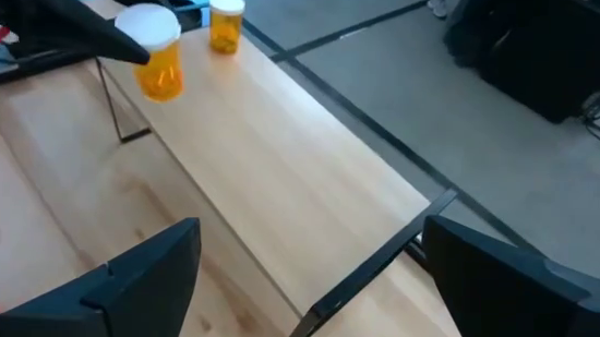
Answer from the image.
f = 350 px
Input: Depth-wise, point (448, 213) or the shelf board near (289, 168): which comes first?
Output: shelf board near (289, 168)
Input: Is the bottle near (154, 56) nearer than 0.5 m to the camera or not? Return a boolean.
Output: true
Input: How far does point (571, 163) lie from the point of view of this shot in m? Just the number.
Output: 2.10
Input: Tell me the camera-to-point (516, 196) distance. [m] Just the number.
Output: 1.84
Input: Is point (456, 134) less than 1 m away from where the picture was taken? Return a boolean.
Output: false
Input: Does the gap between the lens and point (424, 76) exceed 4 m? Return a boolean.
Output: false
